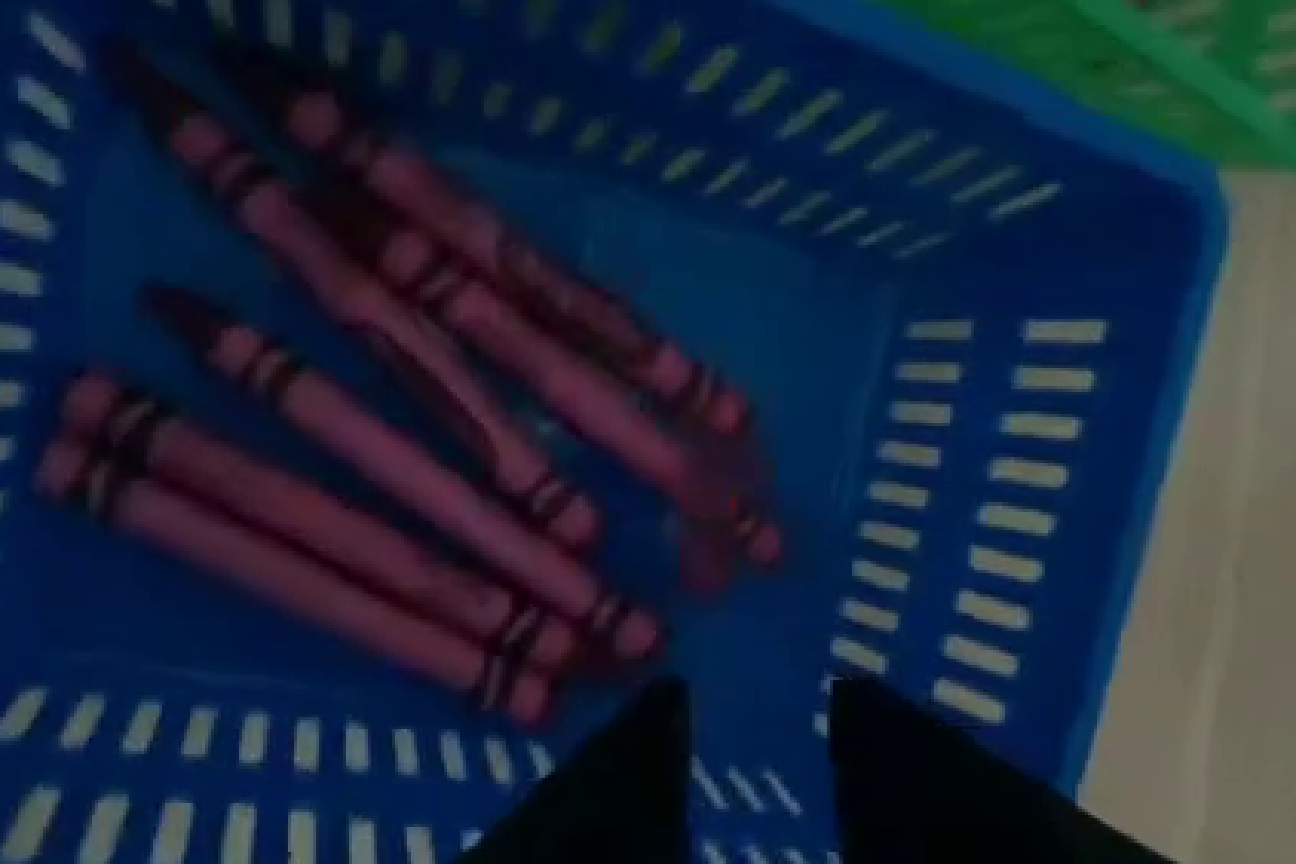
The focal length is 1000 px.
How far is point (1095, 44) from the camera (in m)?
0.122
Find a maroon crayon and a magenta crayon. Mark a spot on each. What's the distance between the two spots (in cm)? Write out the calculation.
Maroon crayon: at (289, 90), depth: about 13.2 cm
Magenta crayon: at (84, 479), depth: about 13.0 cm
Offset across the image: about 5.9 cm
Depth offset = 13.2 - 13.0 = 0.2 cm
Total distance = sqrt(offset across the image^2 + depth offset^2) = sqrt(5.9^2 + 0.2^2) = 5.9 cm
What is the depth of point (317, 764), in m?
0.136
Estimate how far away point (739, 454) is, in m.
0.170
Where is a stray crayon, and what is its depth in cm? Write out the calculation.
Pixel: (160, 442)
Edge pixels: (69, 395), (575, 651)
Size in pixels = sqrt((575 - 69)^2 + (651 - 395)^2) = 567 px
True size: about 7.9 cm
Distance from the camera = focal length * true size / size in pixels = 1000 * 7.9 / 567 = 13.9 cm
